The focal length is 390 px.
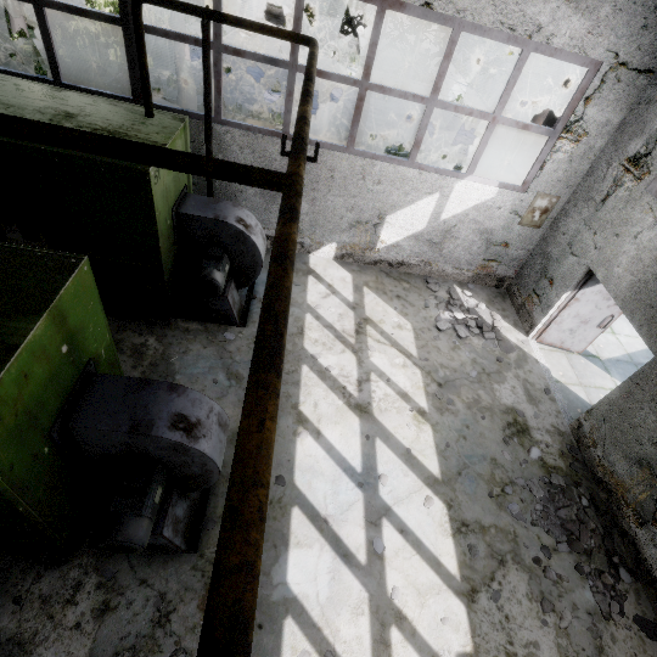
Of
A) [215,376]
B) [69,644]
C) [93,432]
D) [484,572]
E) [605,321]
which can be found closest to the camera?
[93,432]

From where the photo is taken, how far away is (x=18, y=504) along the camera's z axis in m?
3.36

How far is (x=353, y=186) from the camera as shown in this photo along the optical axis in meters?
8.52

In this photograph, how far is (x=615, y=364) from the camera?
9380mm

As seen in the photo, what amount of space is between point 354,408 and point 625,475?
15.2ft

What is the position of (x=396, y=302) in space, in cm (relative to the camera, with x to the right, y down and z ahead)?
(162, -61, 920)

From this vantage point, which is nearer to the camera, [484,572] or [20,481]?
[20,481]

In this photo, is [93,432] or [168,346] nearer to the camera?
[93,432]

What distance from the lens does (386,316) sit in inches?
345

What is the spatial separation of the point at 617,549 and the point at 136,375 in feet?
27.3

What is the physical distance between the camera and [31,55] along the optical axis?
46.1 ft

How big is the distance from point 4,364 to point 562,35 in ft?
29.4

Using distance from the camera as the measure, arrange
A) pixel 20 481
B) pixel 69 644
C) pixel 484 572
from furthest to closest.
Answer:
pixel 484 572, pixel 69 644, pixel 20 481

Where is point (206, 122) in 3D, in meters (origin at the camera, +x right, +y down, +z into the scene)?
(-1.94, -3.29, 6.39)

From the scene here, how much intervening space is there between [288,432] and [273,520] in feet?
4.50

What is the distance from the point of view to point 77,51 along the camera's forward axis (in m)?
16.1

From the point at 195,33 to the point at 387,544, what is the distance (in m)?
26.3

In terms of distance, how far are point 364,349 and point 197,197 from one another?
4.19 metres

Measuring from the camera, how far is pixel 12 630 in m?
4.17

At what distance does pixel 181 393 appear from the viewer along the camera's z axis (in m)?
4.37

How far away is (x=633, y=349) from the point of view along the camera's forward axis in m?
9.95

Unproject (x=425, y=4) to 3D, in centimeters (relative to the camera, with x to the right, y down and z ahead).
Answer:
(156, -519, 632)
